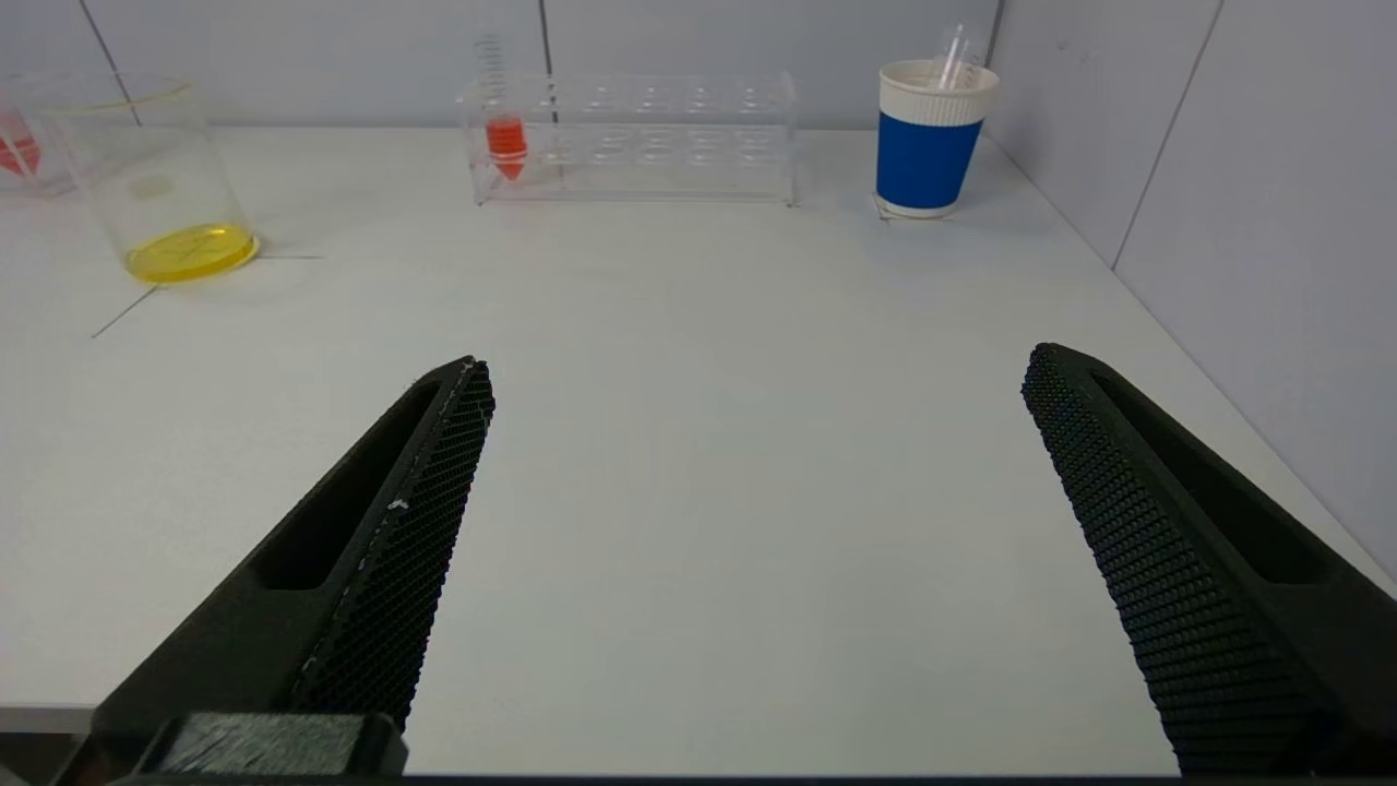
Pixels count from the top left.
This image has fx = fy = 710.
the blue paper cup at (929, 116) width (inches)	2.5
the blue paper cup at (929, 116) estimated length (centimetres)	10.8
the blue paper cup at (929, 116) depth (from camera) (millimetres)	456
